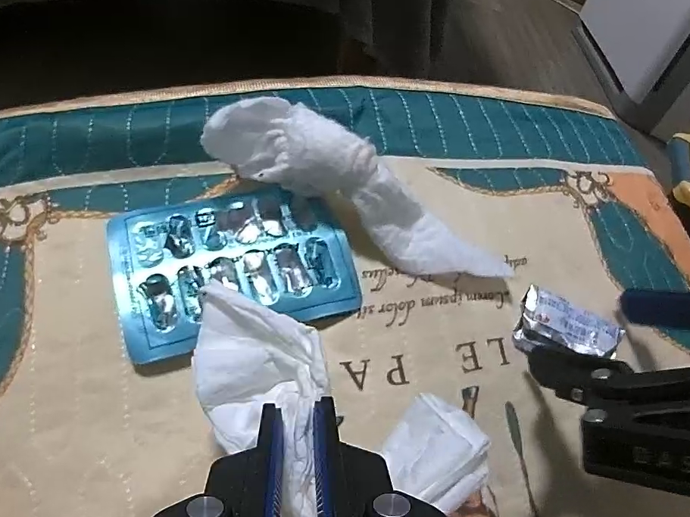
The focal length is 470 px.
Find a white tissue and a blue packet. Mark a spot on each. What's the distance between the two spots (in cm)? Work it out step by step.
White tissue: at (276, 142), depth ≈ 18.4 cm
Blue packet: at (272, 244), depth ≈ 19.0 cm
Offset across the image ≈ 4.2 cm
Depth offset = 19.0 − 18.4 = 0.6 cm
Distance = √(offset across the image² + depth offset²) = √(4.2² + 0.6²) = 4.2 cm
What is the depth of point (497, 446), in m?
0.173
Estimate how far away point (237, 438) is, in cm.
12.9
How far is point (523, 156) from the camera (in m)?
0.249
